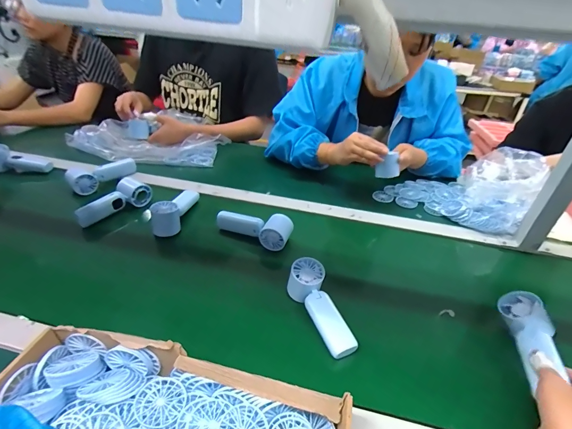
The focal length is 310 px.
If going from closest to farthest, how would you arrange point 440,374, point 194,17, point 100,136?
point 194,17 < point 440,374 < point 100,136

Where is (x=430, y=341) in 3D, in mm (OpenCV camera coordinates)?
(239, 210, 514)

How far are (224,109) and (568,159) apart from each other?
3.001ft

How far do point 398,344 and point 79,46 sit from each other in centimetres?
140.3

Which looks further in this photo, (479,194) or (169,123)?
(169,123)

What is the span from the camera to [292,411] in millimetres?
336

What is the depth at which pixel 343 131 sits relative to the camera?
92.2 centimetres

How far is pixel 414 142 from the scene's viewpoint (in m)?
0.873

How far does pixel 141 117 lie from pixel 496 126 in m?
1.720

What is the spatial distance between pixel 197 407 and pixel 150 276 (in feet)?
1.813

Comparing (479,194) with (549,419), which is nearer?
(549,419)

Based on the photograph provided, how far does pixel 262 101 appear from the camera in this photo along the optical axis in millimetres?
1076

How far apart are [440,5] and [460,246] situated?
0.503 meters

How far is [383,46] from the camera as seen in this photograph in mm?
160

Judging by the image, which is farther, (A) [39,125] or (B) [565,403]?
(A) [39,125]

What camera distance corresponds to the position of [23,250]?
1.030 meters

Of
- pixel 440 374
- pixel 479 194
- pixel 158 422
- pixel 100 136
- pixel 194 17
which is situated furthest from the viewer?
pixel 100 136

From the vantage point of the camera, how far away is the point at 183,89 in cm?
106.8

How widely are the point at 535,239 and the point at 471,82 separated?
2.246 metres

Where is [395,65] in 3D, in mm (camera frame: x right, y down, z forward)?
(61, -83, 173)

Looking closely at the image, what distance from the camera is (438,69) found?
0.819m

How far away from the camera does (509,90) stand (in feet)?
7.365

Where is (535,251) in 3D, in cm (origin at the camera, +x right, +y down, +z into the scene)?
(51.3, 7.6, 64.2)
